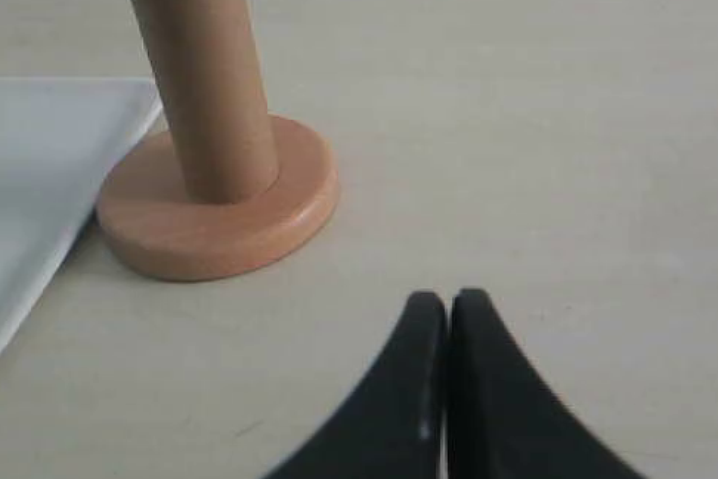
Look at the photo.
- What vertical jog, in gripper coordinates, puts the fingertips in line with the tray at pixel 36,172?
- 9.7 cm down
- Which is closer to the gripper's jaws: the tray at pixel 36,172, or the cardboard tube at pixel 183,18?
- The cardboard tube
